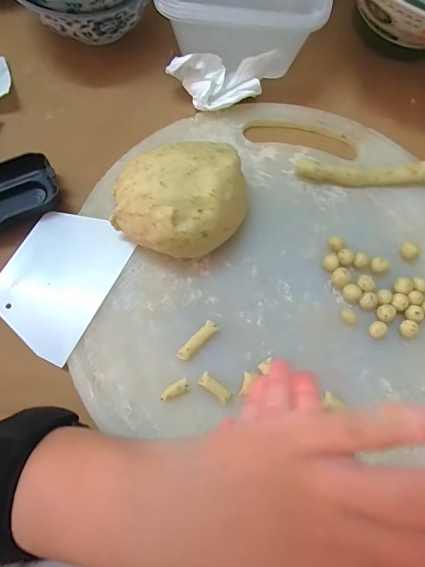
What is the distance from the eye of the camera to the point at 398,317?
0.29 m

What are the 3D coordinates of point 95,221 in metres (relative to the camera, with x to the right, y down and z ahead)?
(-0.102, -0.053, 0.316)

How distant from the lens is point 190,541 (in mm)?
137

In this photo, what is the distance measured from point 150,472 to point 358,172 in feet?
0.94

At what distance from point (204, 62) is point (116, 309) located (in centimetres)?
23.7

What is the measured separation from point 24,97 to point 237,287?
11.09 inches

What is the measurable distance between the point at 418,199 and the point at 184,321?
234mm

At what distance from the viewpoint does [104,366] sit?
27.4 centimetres

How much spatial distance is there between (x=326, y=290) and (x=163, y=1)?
10.75 inches

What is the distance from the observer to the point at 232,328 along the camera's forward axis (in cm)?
28.6

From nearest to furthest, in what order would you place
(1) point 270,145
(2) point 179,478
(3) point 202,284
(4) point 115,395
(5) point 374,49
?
1. (2) point 179,478
2. (4) point 115,395
3. (3) point 202,284
4. (1) point 270,145
5. (5) point 374,49

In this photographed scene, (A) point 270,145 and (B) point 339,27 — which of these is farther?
(B) point 339,27

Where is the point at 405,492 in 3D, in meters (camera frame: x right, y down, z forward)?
(0.059, 0.064, 0.112)

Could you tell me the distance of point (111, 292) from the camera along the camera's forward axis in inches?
11.48

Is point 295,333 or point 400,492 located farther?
point 295,333

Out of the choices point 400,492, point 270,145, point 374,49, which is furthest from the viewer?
point 374,49

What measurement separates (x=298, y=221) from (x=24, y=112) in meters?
0.28

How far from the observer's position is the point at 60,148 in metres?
0.35

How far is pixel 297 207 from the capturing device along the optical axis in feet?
1.05

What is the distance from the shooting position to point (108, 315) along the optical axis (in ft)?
0.94

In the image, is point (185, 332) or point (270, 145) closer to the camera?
point (185, 332)

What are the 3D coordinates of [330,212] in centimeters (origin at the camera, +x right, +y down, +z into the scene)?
(10.4, -6.2, 31.9)

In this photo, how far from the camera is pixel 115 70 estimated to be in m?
0.38
